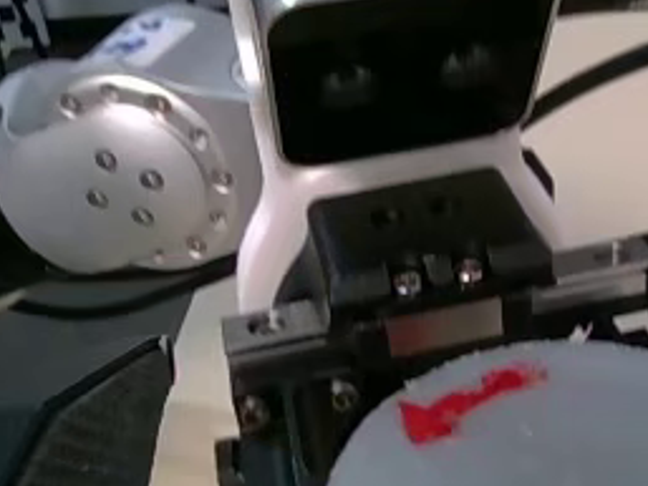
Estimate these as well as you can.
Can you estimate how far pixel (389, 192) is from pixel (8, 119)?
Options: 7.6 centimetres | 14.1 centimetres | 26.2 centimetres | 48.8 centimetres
14.1 centimetres
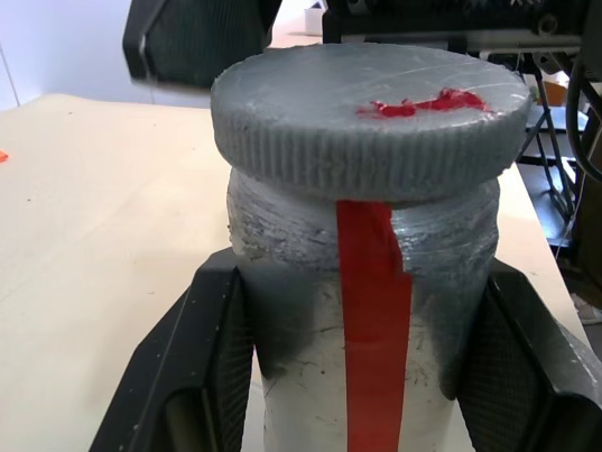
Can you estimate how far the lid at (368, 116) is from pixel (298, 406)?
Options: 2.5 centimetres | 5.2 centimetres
5.2 centimetres
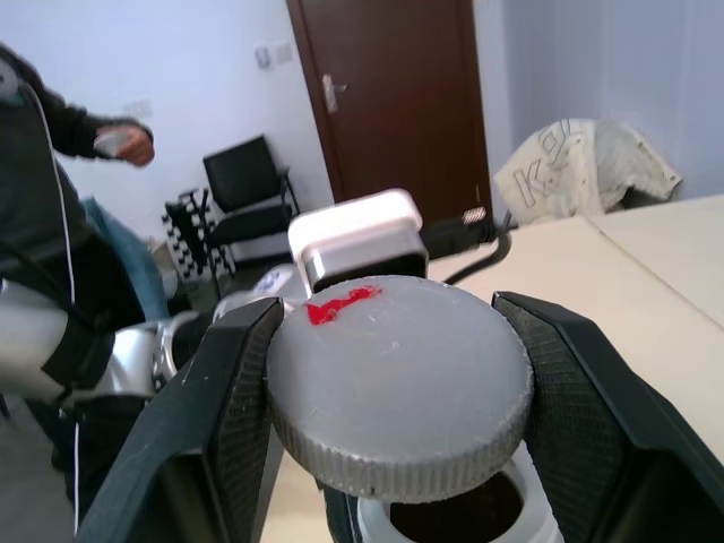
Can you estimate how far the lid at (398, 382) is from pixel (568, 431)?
2.8 centimetres
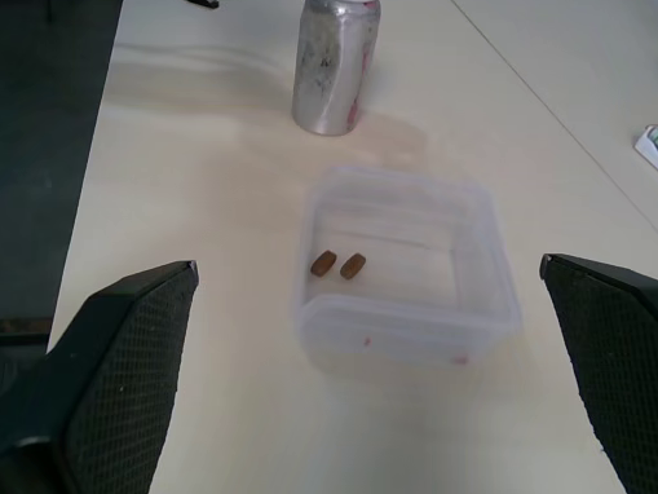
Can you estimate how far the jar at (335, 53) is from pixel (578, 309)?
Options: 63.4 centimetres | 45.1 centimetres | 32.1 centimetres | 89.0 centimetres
32.1 centimetres
